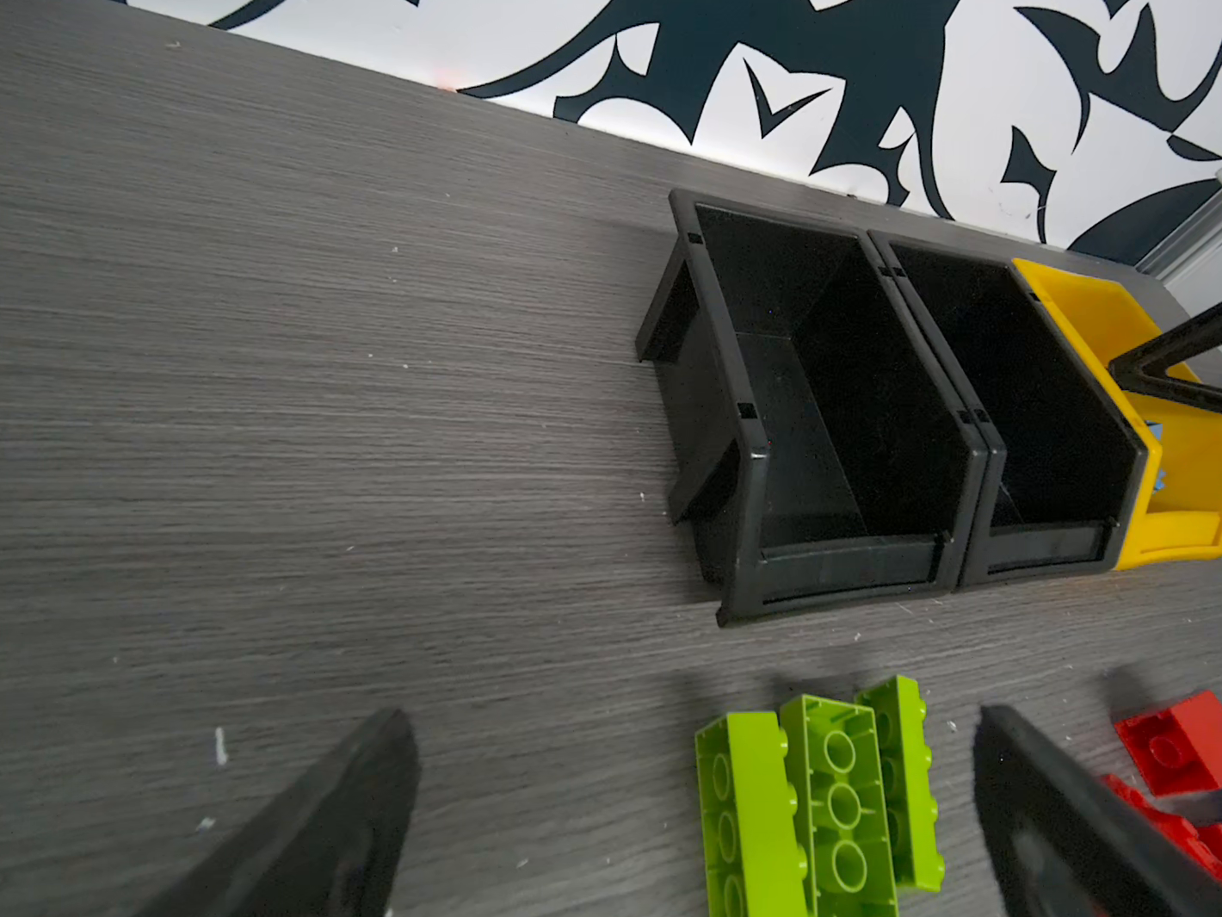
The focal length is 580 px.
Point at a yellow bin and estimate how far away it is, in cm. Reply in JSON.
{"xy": [1186, 517], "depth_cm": 34.5}
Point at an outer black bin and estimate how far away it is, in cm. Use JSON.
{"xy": [830, 446], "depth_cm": 33.1}
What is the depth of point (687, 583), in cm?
25.2
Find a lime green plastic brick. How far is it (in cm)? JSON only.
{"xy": [756, 858], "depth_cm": 17.3}
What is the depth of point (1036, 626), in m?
0.313
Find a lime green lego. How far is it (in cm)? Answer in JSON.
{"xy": [899, 708], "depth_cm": 21.9}
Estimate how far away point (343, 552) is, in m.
0.210
